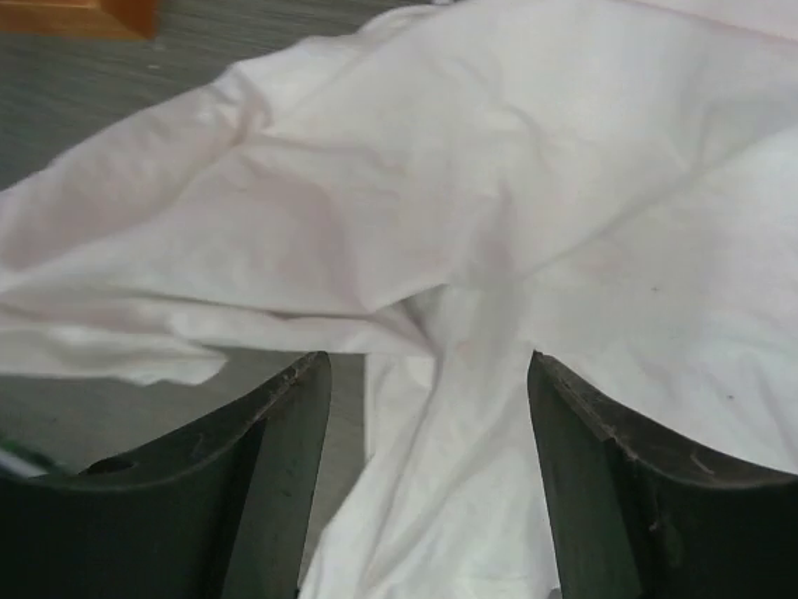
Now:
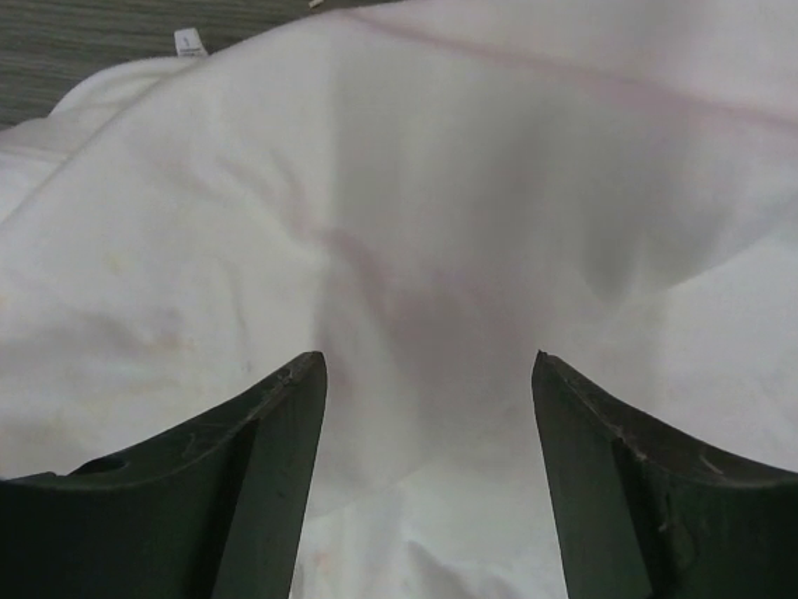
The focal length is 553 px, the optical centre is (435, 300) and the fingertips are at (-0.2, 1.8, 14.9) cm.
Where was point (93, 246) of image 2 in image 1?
[376, 103]
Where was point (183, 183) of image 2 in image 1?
[433, 71]
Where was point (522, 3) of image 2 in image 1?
out of view
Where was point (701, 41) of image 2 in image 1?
[762, 2]
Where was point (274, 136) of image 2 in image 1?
[492, 49]
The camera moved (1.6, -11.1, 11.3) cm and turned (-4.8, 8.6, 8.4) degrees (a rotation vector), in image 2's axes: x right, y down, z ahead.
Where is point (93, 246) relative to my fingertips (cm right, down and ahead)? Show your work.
In image 1: (376, 103)
Lens distortion: small
Without the rotation = (376, 103) rotated by (4.8, -8.6, -8.4) degrees = (253, 60)
Parallax in y = 60 - 246 = -186 px
Pixels from centre = 60 - 300 = -240 px
Depth = (focal length * move down - pixels from centre * move ahead) / parallax = (553 * (-11.1) - (-240) * 11.3) / (-186) = (-6138.3 - (-2712)) / (-186) = -3426.3 / (-186) = 18.4 cm
Right of the camera = (x - centre x) * depth / focal length = (93 - 435) * 18.4 / 553 = -11.4 cm
Down from the camera = (y - centre y) * depth / focal length = (246 - 300) * 18.4 / 553 = -1.8 cm
From the fingertips = (right, down, depth) - fingertips = (-11.4, -1.8, 18.4) - (-0.2, 1.8, 14.9) = (-11.2, -3.6, 3.5) cm
Between the fingers? no
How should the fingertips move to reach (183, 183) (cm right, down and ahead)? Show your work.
In image 1: (433, 71)
Lens distortion: small
Without the rotation = (433, 71) rotated by (4.8, -8.6, -8.4) degrees = (309, 19)
Parallax in y = 19 - 183 = -164 px
Pixels from centre = 19 - 300 = -281 px
Depth = (focal length * move down - pixels from centre * move ahead) / parallax = (553 * (-11.1) - (-281) * 11.3) / (-164) = (-6138.3 - (-3175.3)) / (-164) = -2963 / (-164) = 18.1 cm
Right of the camera = (x - centre x) * depth / focal length = (183 - 435) * 18.1 / 553 = -8.2 cm
Down from the camera = (y - centre y) * depth / focal length = (183 - 300) * 18.1 / 553 = -3.8 cm
From the fingertips = (right, down, depth) - fingertips = (-8.2, -3.8, 18.1) - (-0.2, 1.8, 14.9) = (-8.0, -5.6, 3.2) cm
Between the fingers? no
